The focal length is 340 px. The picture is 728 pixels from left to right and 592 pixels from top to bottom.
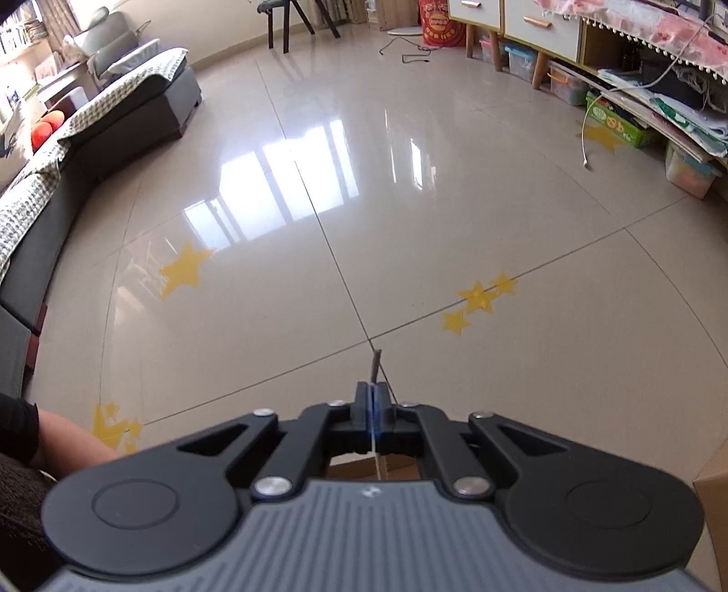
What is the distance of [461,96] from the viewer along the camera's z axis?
3.185 feet

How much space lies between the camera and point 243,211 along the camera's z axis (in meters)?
0.765

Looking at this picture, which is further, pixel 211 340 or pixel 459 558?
pixel 211 340

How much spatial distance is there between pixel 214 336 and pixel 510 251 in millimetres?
566

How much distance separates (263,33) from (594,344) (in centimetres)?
321.1

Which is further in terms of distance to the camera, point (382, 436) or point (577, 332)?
point (577, 332)

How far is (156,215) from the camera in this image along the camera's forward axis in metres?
0.851

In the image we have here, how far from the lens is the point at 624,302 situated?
48.8cm

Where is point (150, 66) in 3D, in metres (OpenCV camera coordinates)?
(-0.936, -0.996, 0.909)

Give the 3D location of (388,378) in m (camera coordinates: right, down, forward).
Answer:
(0.020, 0.107, 0.490)

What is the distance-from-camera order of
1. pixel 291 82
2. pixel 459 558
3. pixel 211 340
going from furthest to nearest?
pixel 291 82
pixel 211 340
pixel 459 558

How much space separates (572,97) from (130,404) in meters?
1.524

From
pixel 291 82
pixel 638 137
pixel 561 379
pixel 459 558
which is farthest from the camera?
pixel 291 82

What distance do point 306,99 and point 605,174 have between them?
42.25 inches

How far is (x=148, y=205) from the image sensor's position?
0.898 m

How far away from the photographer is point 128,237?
823mm

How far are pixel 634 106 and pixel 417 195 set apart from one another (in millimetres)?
666

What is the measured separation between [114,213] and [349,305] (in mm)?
1033

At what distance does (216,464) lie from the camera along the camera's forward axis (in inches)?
2.38

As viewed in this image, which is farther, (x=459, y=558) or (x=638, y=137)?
(x=638, y=137)

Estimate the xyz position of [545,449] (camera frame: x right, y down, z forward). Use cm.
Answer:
(4.1, 3.5, 6.9)

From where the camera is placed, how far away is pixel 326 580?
0.032m

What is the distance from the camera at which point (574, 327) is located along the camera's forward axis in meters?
0.483
